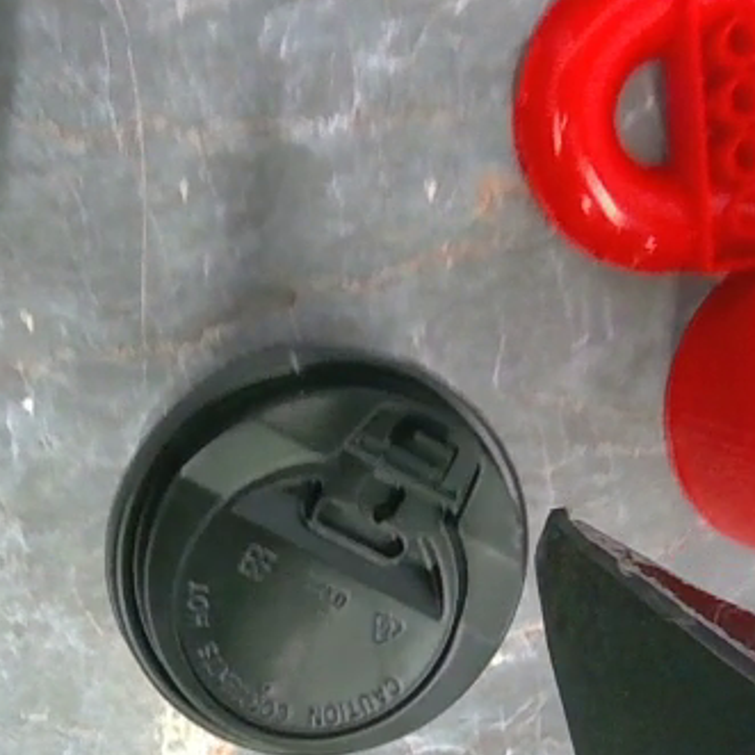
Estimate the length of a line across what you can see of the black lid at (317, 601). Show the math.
Real size ≈ 8.5 cm
Edges: (317, 350), (317, 753)
Size in pixels = 753 - 350 = 403 px
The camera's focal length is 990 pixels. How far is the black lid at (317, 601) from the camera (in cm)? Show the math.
Depth = focal length × real size / size in pixels = 990 × 8.5 / 403 = 20.9 cm
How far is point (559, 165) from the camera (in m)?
0.29
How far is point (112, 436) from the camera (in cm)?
29.2
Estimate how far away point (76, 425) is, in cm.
28.9
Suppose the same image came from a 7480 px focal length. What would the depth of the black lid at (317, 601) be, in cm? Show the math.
Depth = focal length × real size / size in pixels = 7480 × 8.5 / 403 = 157.8 cm
